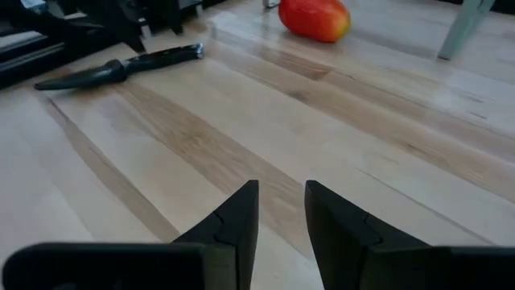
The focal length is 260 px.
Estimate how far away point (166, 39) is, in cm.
39.4
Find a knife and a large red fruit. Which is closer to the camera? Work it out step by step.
Knife: pixel (113, 72), depth: about 30.9 cm
Large red fruit: pixel (315, 18), depth: about 34.5 cm
Compare the depths: 30.9 < 34.5
Closer to the camera: knife
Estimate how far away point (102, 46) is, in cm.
37.6
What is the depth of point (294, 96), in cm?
28.9
